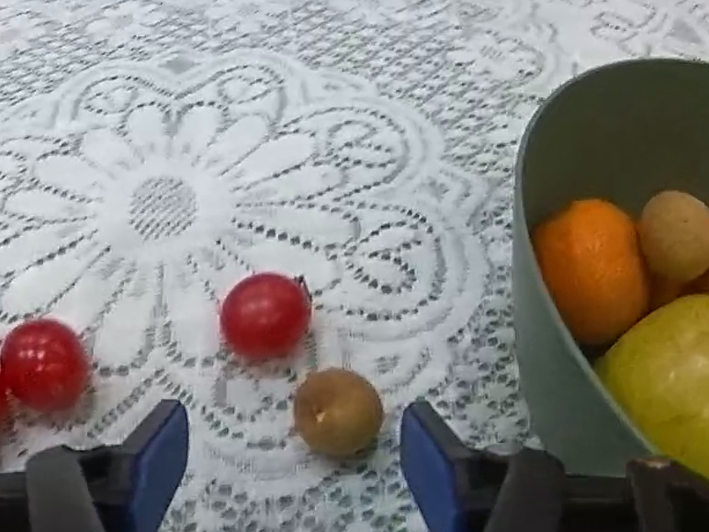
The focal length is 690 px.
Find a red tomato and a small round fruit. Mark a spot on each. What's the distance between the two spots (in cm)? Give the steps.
Red tomato: pixel (44, 362), depth ≈ 20.5 cm
Small round fruit: pixel (335, 407), depth ≈ 19.6 cm
Gap across the image ≈ 9.1 cm
Depth gap = 20.5 - 19.6 = 0.9 cm
Distance = √(gap across the image² + depth gap²) = √(9.1² + 0.9²) = 9.1 cm
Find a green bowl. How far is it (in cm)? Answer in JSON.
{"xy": [626, 133], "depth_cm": 22.5}
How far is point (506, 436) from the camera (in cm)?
21.2
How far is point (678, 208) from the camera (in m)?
0.185
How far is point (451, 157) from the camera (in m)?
0.308
